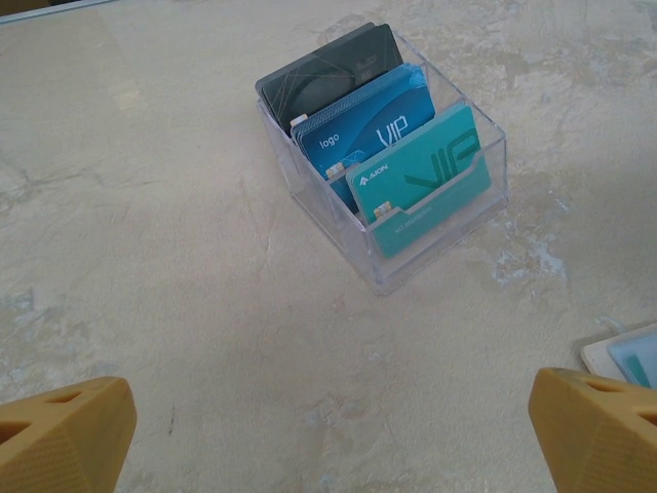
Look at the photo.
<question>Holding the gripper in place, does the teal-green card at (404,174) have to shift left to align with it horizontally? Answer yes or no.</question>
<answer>yes</answer>
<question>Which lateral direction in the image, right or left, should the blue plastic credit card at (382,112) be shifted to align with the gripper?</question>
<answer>left</answer>
